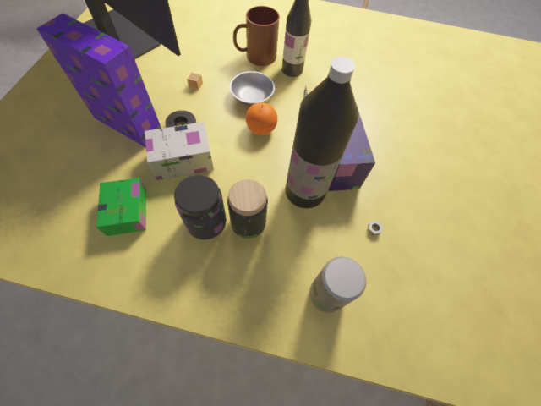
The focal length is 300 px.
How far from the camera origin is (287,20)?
700 mm

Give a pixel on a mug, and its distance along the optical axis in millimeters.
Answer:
(259,35), 751 millimeters

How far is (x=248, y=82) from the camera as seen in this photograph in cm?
78.0

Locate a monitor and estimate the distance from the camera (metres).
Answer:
[141,16], 0.668 metres

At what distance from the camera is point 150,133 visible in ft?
2.030

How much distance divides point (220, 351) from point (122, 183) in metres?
1.002

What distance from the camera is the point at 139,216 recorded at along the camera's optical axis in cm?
55.6

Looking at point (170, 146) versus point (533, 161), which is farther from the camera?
point (533, 161)

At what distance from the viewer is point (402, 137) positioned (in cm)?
73.4

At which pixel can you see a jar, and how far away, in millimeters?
(200, 206), 489 millimeters

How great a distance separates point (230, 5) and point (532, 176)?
961 mm

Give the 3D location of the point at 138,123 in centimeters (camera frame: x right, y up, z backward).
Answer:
(-27.3, 16.5, -62.2)

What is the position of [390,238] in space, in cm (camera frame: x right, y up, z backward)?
(24.3, -7.1, -60.8)

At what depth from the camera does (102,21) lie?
772mm

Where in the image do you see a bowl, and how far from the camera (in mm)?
(252, 88), 782 mm

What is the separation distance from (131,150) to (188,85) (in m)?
0.230

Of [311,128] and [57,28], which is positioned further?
[57,28]

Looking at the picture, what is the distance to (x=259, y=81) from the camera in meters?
0.779

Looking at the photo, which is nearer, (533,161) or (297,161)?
(297,161)

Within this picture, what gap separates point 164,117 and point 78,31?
0.236 m

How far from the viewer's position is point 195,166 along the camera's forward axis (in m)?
0.634
